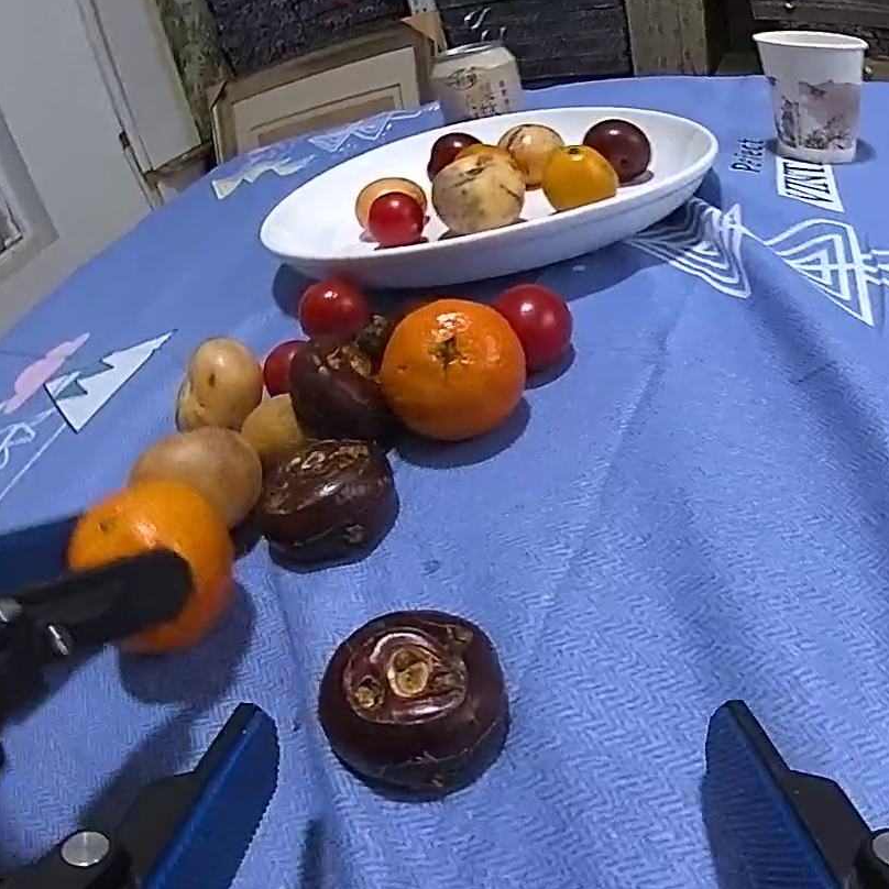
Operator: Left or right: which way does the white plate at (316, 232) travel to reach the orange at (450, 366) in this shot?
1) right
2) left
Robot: 1
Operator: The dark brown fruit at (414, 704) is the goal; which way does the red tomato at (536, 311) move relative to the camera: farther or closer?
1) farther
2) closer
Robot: 2
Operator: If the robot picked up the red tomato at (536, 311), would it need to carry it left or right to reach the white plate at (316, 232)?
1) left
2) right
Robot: 1
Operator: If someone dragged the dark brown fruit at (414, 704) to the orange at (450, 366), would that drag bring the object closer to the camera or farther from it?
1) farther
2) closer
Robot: 1
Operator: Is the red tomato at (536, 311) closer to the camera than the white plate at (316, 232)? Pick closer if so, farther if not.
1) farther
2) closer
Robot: 2
